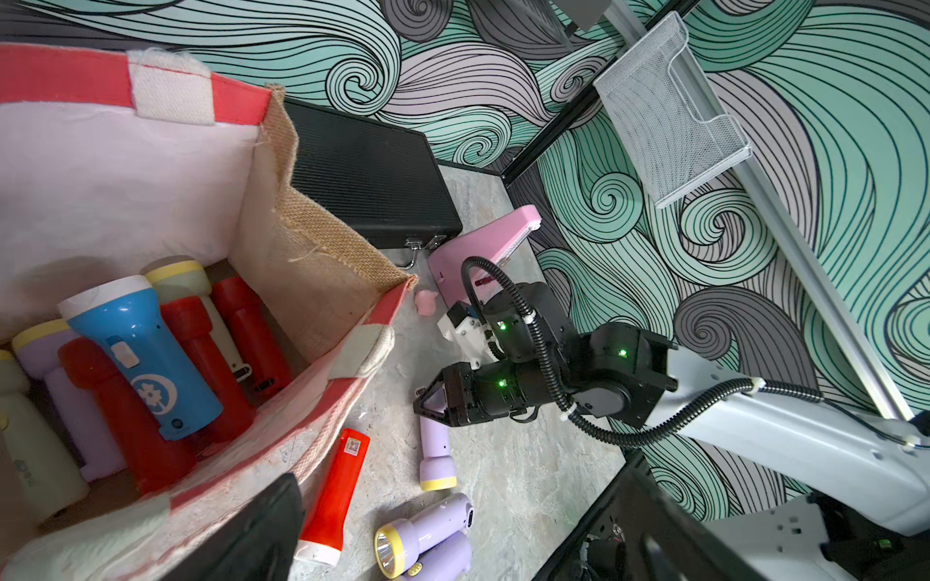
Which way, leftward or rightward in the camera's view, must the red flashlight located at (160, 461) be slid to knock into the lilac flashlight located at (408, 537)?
rightward
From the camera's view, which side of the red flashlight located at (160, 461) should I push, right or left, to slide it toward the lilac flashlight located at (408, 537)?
left
